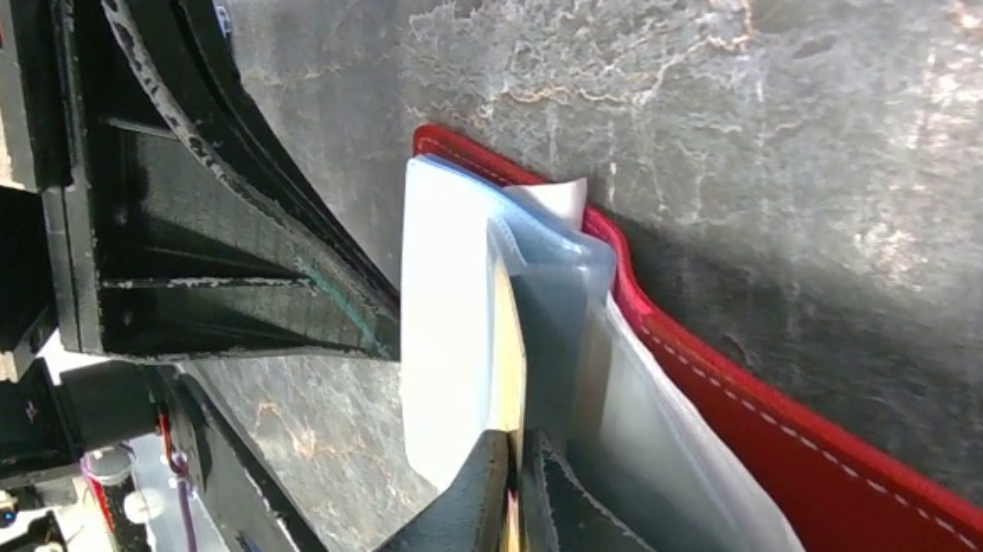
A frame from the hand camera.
The Euclidean distance from the gripper fingertips to the red card holder near (876, 517) is 6.8cm.
